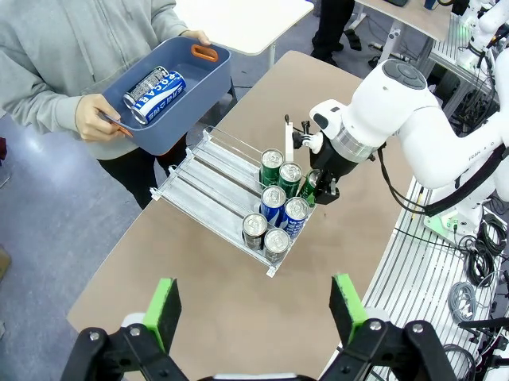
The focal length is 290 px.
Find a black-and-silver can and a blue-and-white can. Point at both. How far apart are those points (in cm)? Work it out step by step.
Black-and-silver can: pixel (255, 222), depth ~ 58.5 cm
Blue-and-white can: pixel (296, 213), depth ~ 57.4 cm
Offset across the image ~ 8.4 cm
Depth offset = 58.5 - 57.4 = 1.1 cm
Total distance = sqrt(offset across the image**2 + depth offset**2) = sqrt(8.4**2 + 1.1**2) = 8.5 cm
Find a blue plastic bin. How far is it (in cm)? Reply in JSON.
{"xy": [203, 67], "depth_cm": 65.9}
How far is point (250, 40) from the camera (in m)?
1.058
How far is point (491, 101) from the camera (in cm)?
135.3
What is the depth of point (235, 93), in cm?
216.2
